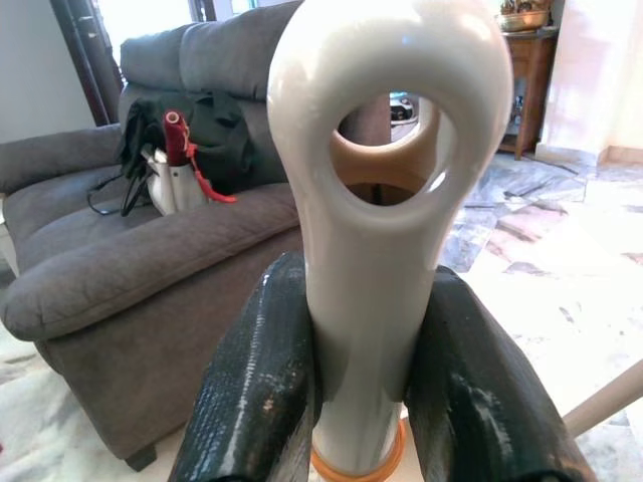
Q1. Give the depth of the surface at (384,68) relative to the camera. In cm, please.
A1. 7.9

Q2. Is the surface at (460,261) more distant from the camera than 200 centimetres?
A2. No.

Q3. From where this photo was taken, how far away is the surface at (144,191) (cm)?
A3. 107.4

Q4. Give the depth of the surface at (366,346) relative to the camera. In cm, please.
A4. 6.8

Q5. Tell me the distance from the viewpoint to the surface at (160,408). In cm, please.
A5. 82.3

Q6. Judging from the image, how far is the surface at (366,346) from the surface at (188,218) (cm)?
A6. 81.5

